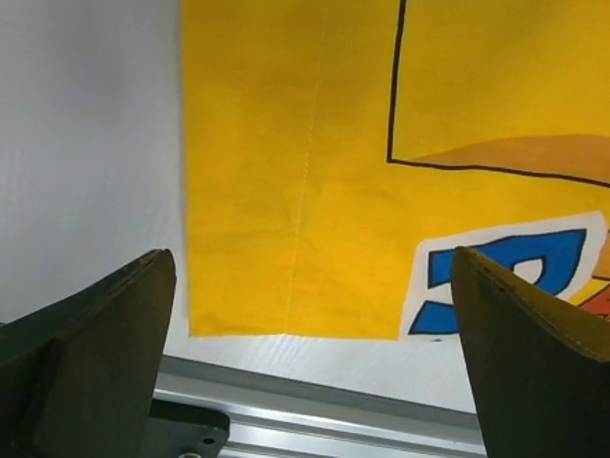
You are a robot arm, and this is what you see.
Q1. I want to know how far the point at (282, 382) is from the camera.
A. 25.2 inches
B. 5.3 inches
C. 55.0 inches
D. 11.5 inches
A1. D. 11.5 inches

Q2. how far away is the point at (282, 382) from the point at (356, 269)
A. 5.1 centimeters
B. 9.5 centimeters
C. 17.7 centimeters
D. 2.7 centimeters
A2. B. 9.5 centimeters

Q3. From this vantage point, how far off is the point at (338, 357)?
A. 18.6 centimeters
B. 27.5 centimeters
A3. B. 27.5 centimeters

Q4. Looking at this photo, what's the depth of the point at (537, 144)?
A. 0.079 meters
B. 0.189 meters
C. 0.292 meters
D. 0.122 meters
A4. B. 0.189 meters

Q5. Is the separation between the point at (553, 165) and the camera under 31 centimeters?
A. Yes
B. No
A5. A. Yes

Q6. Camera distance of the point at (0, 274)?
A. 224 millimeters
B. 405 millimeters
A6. A. 224 millimeters

